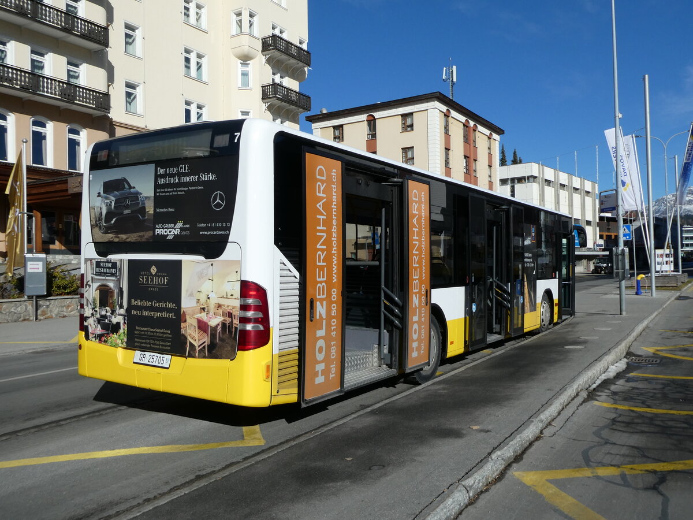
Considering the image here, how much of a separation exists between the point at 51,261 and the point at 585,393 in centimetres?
2182

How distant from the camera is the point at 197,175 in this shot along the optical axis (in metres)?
5.90

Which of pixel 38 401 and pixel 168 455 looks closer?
pixel 168 455

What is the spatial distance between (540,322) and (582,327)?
1940 mm

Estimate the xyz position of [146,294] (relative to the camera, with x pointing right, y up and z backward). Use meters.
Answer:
(-2.10, -0.37, -6.16)

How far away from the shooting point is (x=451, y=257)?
948 centimetres

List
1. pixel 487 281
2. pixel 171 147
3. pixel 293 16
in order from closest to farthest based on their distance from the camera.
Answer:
1. pixel 171 147
2. pixel 487 281
3. pixel 293 16

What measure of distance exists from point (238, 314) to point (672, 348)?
1050 cm

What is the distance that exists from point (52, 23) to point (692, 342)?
27657 mm

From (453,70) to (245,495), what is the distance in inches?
2323

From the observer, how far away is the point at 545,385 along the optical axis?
8156 mm

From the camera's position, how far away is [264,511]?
159 inches

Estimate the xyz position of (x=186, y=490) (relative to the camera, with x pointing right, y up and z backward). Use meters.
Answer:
(-1.21, -1.75, -4.45)

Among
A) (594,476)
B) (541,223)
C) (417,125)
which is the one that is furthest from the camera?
(417,125)

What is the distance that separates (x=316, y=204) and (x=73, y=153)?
26.7m

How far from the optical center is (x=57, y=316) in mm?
19031

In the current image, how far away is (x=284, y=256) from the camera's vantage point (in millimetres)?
5770

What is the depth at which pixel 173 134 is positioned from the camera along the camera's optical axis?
614 centimetres

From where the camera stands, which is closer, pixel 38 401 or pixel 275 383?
pixel 275 383

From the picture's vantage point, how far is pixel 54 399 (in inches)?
306

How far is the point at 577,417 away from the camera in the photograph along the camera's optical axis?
6828 mm

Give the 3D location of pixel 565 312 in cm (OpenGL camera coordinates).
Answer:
(630, -152, -1691)

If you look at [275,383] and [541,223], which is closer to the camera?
[275,383]
